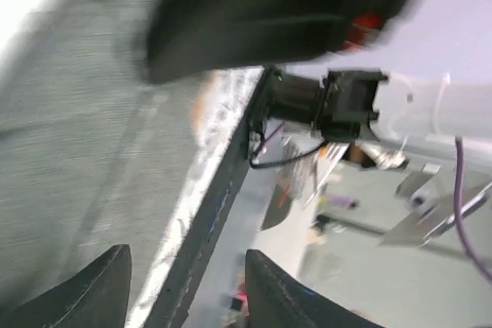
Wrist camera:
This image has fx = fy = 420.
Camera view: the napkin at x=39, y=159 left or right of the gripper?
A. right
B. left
B
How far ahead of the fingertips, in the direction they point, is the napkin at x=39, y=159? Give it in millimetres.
10 mm
